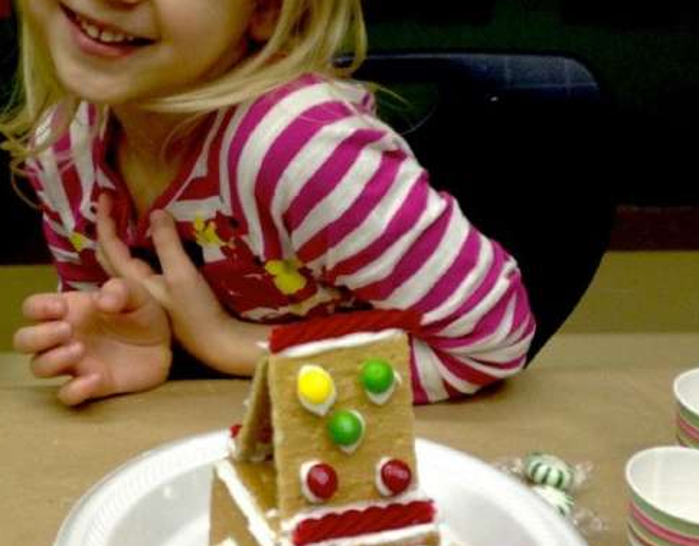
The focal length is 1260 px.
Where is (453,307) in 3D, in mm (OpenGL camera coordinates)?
(83, -27, -1022)

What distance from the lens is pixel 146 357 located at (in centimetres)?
101

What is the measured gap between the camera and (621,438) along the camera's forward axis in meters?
0.94

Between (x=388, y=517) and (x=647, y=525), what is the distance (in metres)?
0.16

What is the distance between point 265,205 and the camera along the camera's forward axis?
1096 mm

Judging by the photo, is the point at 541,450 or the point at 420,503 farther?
the point at 541,450

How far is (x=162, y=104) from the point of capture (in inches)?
42.7

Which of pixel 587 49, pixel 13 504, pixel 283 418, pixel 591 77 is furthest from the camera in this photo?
pixel 587 49

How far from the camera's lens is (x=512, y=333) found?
1.01 metres

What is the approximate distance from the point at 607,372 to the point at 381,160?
253mm

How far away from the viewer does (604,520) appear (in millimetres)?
856

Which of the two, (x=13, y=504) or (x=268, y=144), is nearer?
(x=13, y=504)

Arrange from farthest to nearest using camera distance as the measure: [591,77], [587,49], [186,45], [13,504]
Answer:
[587,49], [591,77], [186,45], [13,504]

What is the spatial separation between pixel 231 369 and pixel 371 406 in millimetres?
438

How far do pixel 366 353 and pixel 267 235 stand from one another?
0.45 meters

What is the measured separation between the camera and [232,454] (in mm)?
752

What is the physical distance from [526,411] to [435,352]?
0.08 m

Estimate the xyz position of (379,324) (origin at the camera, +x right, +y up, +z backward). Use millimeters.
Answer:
(17, -28, -703)

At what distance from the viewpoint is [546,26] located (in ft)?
10.1

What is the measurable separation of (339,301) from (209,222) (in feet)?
0.47

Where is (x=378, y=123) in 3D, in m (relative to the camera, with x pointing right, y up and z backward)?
(0.03, 0.13, -1.10)

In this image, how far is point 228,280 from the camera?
1187 mm

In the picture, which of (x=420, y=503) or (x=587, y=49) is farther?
(x=587, y=49)
